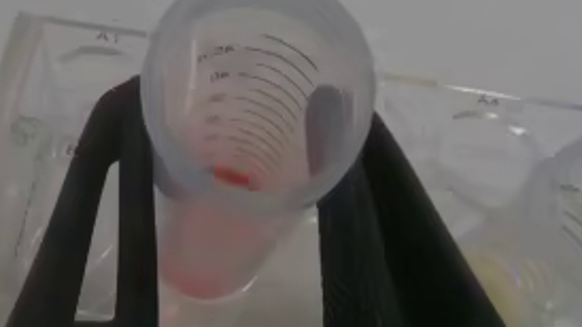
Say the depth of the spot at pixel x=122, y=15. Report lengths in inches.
I'd estimate 11.1 inches.
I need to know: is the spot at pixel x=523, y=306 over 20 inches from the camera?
no
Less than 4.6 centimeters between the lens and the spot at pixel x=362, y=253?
no
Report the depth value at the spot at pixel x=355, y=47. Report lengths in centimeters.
That's 10.5 centimeters.
